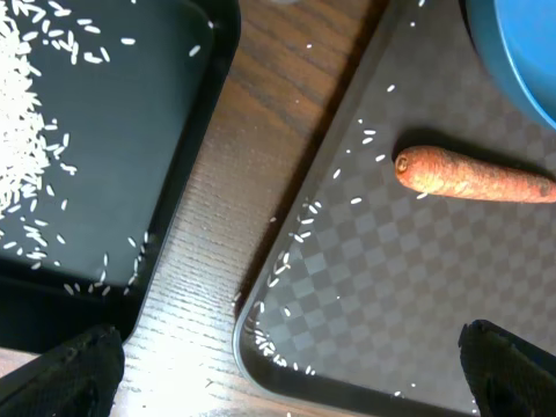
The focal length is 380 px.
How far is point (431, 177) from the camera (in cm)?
20.5
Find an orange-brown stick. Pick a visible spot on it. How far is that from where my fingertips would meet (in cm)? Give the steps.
Where the fingertips would meet: at (284, 342), depth ≈ 9.5 cm
Orange-brown stick: at (433, 172), depth ≈ 20.4 cm
Ahead = object depth − fingertip depth = 20.4 − 9.5 = 10.9 cm
Right of the fingertips ≈ 8.0 cm
Down from the fingertips ≈ -5.4 cm
Straight-line distance = √(ahead² + right² + down²) = √(10.9² + 8.0² + (-5.4)²) = 14.6 cm
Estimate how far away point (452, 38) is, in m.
0.213
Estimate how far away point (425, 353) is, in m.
0.274
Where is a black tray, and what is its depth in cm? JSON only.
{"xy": [410, 265], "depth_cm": 24.9}
